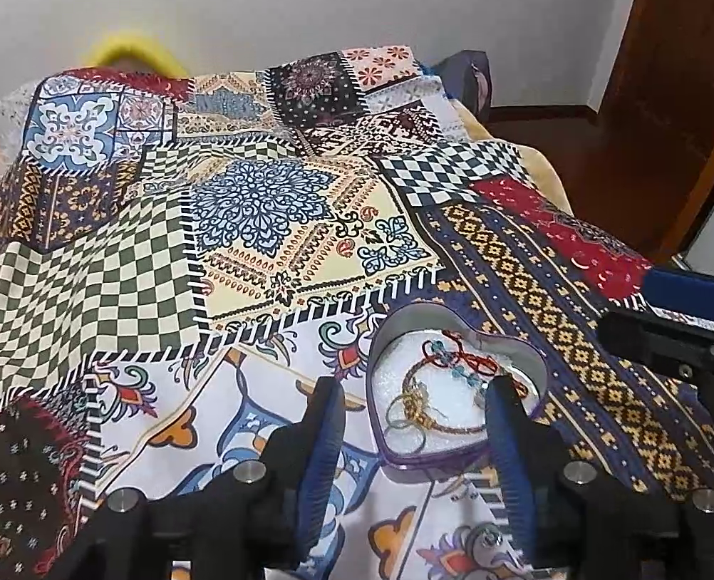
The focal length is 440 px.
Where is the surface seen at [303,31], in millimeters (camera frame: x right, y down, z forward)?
(-198, -833, 1246)

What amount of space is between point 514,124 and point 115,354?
2.00 m

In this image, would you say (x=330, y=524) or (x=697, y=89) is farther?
(x=697, y=89)

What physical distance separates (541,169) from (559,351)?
374mm

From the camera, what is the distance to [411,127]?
639 mm

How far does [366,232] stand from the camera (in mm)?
336

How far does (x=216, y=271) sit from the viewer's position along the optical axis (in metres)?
0.31

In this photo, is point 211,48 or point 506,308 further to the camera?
point 211,48

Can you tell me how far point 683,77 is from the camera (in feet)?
4.25

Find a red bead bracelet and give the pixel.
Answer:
[459,363]

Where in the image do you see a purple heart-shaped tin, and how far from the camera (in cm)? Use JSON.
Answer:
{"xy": [394, 333], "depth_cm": 25.6}

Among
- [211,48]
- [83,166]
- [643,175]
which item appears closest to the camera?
[83,166]

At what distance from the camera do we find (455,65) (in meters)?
1.33

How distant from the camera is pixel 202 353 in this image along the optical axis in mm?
266

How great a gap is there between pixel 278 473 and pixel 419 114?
66.5 centimetres

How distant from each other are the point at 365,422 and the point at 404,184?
225 mm

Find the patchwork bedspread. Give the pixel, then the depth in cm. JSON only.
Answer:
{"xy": [288, 218], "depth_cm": 33.2}

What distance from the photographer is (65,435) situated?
20.7cm

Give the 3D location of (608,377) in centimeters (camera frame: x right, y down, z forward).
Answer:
(15.7, 5.7, 24.1)

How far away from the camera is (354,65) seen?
0.68 meters
